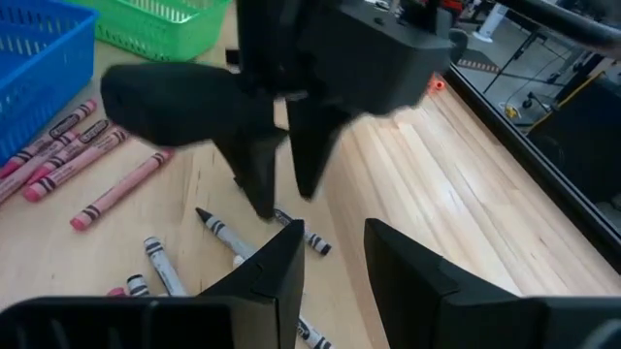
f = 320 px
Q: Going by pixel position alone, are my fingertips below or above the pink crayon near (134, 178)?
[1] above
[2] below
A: 2
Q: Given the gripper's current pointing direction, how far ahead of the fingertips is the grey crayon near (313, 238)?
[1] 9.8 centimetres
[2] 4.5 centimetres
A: 1
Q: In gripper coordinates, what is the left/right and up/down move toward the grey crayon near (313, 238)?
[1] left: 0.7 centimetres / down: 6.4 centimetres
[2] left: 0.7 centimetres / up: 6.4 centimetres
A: 1
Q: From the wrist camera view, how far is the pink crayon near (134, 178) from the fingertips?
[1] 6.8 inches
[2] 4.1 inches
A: 1
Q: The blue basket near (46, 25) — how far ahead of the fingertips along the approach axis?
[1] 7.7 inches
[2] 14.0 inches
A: 1
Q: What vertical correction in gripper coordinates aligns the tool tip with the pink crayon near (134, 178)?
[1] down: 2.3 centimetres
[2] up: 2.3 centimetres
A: 1
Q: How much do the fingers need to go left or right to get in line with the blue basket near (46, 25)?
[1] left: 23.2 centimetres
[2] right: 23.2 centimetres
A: 1
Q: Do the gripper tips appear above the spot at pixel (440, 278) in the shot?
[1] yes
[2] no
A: 1
